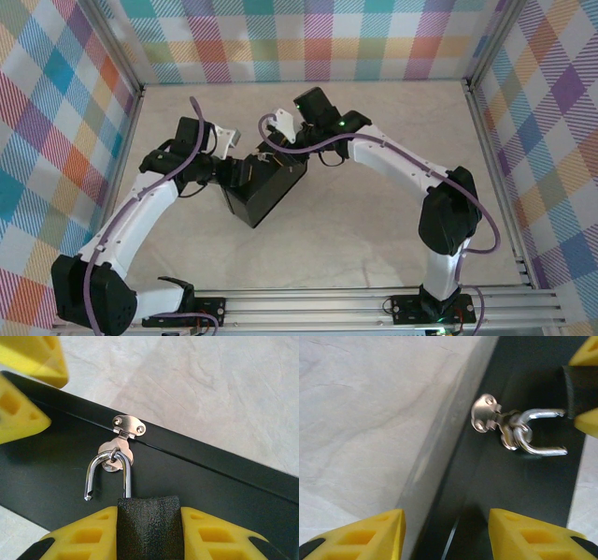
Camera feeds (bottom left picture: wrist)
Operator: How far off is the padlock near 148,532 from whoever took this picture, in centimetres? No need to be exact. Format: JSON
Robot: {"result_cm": 8}
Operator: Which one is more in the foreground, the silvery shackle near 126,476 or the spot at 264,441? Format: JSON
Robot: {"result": "silvery shackle near 126,476"}
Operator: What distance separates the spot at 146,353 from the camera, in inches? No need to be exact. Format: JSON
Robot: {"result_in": 14}
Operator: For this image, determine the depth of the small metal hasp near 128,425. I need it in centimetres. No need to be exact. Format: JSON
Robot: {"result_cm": 12}
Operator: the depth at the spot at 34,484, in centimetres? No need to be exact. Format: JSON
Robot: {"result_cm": 12}
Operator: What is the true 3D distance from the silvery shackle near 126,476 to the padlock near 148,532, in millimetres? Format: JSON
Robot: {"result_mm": 37}
